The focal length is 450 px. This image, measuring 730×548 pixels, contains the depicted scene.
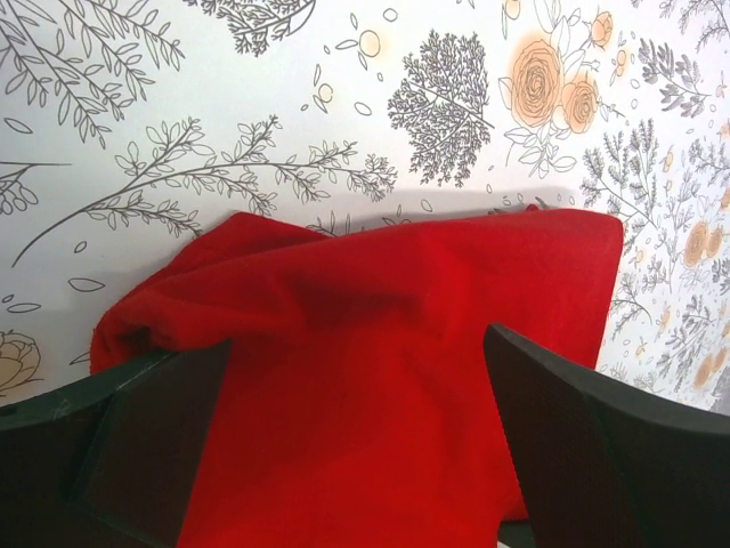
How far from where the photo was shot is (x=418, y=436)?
21.4 centimetres

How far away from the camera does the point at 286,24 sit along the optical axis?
0.143 meters

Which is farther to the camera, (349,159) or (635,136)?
(635,136)

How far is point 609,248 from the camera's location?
22.9 cm

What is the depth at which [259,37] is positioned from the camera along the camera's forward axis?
0.456ft

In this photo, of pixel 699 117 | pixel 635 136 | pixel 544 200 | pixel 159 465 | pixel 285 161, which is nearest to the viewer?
pixel 159 465

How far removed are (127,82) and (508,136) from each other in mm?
163

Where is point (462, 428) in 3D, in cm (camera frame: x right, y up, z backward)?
(5.4, -7.7, -22.7)

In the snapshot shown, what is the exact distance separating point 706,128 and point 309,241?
0.335m

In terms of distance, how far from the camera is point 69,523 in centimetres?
7.2

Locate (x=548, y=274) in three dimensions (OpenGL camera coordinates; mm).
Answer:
(93, 2, -216)

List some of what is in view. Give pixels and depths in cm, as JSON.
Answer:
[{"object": "red t-shirt", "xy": [376, 331], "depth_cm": 18.4}]

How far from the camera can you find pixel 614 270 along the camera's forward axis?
0.240 meters

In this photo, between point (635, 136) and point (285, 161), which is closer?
point (285, 161)

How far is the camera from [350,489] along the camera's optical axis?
0.649ft

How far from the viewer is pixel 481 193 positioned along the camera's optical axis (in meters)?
0.212

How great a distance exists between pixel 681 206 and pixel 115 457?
1.303ft
